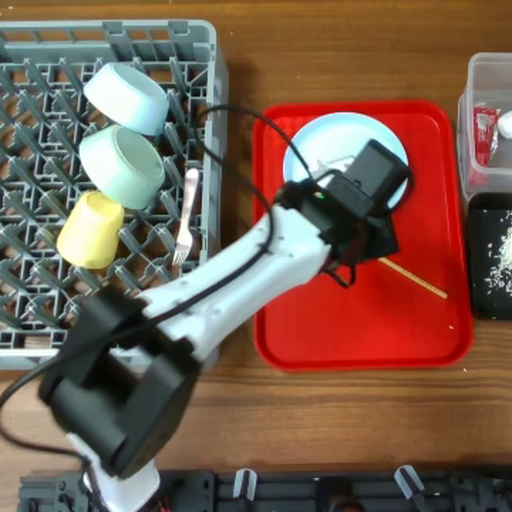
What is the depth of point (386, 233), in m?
0.75
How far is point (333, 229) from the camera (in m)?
0.57
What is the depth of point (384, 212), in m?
0.75
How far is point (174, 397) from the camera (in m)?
0.43
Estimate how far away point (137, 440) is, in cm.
44.4
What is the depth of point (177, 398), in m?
0.43
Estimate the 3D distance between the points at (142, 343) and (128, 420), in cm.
5.7
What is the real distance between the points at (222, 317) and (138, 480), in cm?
24.5
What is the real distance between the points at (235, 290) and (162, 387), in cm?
9.7
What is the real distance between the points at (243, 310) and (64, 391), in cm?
14.1
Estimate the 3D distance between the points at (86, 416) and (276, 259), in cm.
18.5
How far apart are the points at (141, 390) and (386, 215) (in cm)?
39.9
